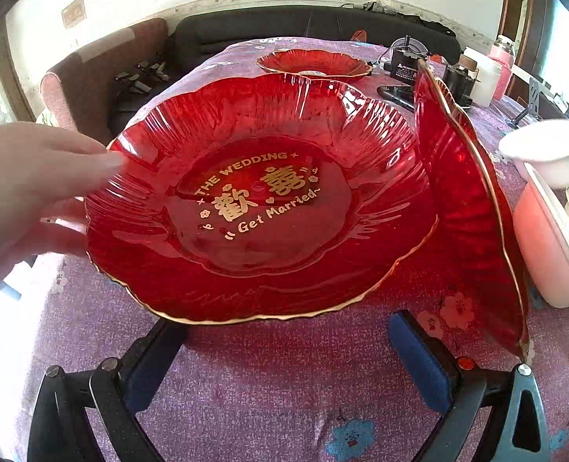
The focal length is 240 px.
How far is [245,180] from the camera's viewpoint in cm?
16.1

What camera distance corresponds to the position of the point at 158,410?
7.8 centimetres

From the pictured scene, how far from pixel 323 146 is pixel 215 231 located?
0.102 metres

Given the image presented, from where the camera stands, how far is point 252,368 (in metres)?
0.095

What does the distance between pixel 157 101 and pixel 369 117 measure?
26.1 centimetres

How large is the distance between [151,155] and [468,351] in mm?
239

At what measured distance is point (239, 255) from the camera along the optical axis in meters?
0.128

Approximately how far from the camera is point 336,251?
0.395 ft

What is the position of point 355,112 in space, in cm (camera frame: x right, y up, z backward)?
(5.3, 9.0, -16.2)

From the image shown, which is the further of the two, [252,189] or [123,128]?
[123,128]

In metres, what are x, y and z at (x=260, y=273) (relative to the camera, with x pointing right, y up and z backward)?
(-0.012, -0.021, -0.118)

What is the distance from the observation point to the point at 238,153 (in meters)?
0.176

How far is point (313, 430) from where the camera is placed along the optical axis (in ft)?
0.254

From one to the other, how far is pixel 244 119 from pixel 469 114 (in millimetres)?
336

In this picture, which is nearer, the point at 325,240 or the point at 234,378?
the point at 234,378

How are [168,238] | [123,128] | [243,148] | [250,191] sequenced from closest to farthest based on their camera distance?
[168,238]
[250,191]
[243,148]
[123,128]

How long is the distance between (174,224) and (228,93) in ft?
0.381

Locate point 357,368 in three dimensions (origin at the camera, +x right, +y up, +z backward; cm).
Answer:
(3.4, -6.3, -9.4)

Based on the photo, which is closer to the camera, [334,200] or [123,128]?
[334,200]

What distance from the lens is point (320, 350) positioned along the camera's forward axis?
0.100 m

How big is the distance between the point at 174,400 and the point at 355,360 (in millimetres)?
87

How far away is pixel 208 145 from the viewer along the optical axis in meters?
0.175

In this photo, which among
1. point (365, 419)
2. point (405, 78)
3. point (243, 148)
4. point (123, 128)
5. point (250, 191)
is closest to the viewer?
point (365, 419)
